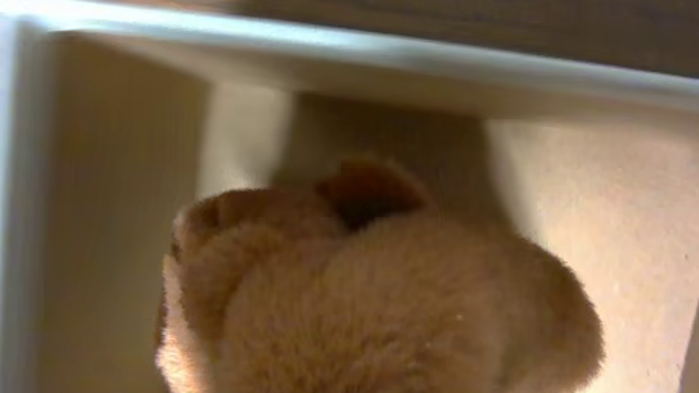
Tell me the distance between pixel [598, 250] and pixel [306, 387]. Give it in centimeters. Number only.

14.3

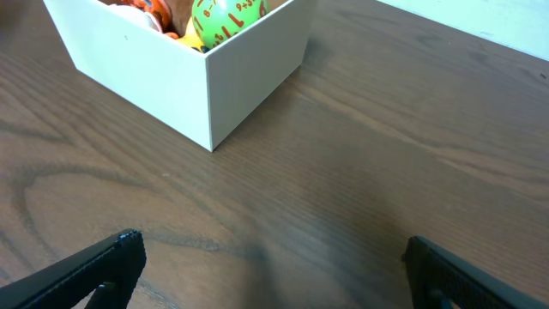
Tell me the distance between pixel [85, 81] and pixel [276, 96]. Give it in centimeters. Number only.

20.4

